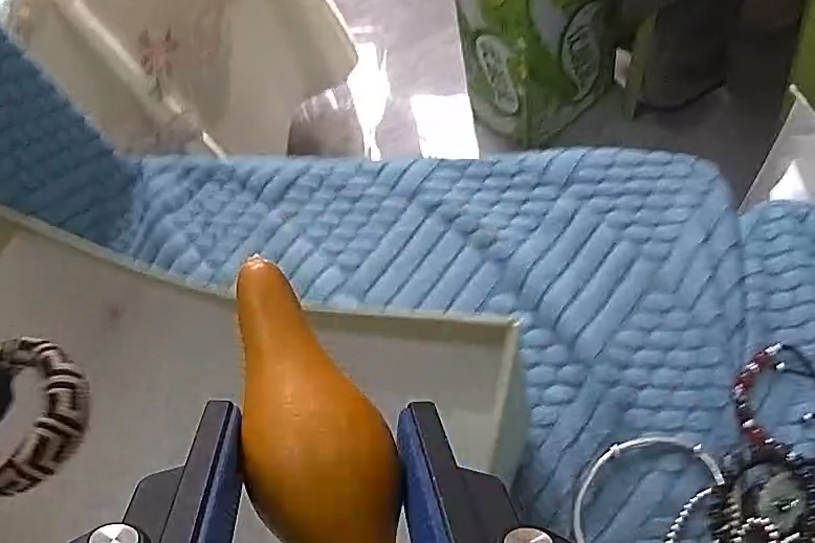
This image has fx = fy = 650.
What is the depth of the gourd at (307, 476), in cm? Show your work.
Actual span ≈ 2.6 cm
Edges: (249, 490), (398, 456)
Apparent span = √((398 - 249)² + (490 - 456)²) = 153 px
Distance from the camera = focal length · actual span / apparent span = 650 · 2.6 / 153 = 11.0 cm
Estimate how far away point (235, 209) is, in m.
0.371
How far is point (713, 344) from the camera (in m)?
0.238
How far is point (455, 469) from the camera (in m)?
0.096
